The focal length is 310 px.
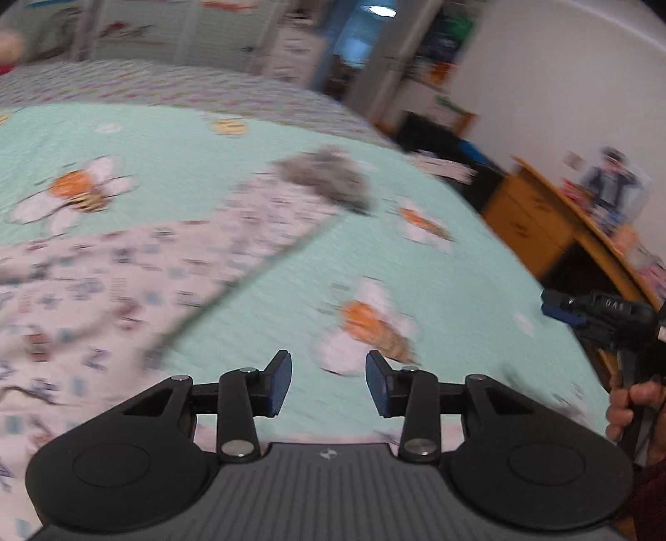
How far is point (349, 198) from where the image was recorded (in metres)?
0.481

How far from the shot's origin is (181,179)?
0.375 m

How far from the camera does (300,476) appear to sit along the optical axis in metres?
0.051

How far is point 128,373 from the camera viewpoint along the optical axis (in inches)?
6.57

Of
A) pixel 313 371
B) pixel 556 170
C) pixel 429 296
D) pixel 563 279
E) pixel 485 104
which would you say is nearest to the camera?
pixel 313 371

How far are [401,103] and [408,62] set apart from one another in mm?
414

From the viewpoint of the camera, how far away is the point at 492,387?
0.080m

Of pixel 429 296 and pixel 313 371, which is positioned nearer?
pixel 313 371

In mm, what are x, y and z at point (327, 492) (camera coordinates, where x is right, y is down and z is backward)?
(0, 39, -48)

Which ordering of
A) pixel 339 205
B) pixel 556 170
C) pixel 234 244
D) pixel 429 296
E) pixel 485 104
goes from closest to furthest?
pixel 234 244
pixel 429 296
pixel 339 205
pixel 556 170
pixel 485 104

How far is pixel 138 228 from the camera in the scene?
26.8cm

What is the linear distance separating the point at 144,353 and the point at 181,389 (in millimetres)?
127

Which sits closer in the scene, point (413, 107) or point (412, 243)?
point (412, 243)

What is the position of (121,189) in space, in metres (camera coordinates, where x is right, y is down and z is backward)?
(-0.257, -0.115, -0.310)

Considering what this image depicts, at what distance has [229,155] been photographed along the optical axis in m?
0.479

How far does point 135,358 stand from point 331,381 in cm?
15.4

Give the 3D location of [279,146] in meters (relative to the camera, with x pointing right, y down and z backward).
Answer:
(-0.100, -0.280, -0.591)

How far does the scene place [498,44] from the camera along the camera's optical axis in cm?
153.6

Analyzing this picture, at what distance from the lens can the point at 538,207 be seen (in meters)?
1.091

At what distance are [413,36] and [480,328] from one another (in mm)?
2559

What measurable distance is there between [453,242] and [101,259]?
1.891 feet

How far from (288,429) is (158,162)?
1.321 feet

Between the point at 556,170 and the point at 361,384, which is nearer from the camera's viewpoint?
the point at 361,384
